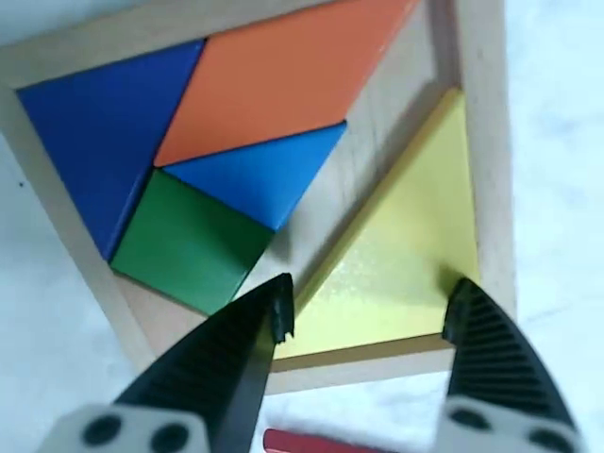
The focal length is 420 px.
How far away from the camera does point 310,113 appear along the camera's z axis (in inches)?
4.82

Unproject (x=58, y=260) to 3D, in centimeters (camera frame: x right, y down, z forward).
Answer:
(-9.2, 1.2, 15.5)

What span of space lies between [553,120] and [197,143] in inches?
4.04

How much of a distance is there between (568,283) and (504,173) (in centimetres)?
5.0

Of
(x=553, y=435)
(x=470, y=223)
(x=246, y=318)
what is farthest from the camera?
(x=470, y=223)

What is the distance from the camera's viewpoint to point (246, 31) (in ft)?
0.373

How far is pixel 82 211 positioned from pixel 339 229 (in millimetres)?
85

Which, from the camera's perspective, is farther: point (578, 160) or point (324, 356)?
point (324, 356)

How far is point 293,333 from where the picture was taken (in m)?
0.134

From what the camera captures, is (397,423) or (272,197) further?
(397,423)

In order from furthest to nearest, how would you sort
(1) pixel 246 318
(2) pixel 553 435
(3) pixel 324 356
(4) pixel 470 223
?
(3) pixel 324 356
(4) pixel 470 223
(1) pixel 246 318
(2) pixel 553 435

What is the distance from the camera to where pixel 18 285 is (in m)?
0.161

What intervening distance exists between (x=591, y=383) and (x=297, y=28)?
0.168 metres

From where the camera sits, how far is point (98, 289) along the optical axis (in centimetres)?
15.4

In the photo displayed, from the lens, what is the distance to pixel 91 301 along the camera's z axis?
6.36 inches

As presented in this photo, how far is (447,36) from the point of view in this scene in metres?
0.113

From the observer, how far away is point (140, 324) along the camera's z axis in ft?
0.528

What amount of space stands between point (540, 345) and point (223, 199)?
0.415ft

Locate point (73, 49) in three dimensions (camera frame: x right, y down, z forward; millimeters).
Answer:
(-66, -49, 118)

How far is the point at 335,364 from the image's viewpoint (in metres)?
0.158

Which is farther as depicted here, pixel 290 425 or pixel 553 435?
pixel 290 425

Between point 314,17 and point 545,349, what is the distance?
14.0 cm

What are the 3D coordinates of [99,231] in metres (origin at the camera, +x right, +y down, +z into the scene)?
(-0.071, 0.002, 0.144)
